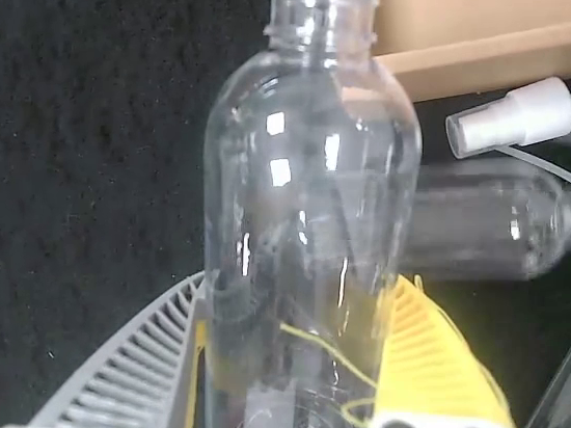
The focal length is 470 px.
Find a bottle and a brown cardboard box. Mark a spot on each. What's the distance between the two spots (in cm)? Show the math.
Bottle: pixel (495, 217), depth: about 18.8 cm
Brown cardboard box: pixel (458, 33), depth: about 20.1 cm
Offset in the image plane: about 7.9 cm
Depth offset = 20.1 - 18.8 = 1.3 cm
Straight-line distance = sqrt(offset in the image plane^2 + depth offset^2) = sqrt(7.9^2 + 1.3^2) = 8.0 cm
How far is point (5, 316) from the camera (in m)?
0.248
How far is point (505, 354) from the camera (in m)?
0.195
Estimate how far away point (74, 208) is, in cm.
24.0
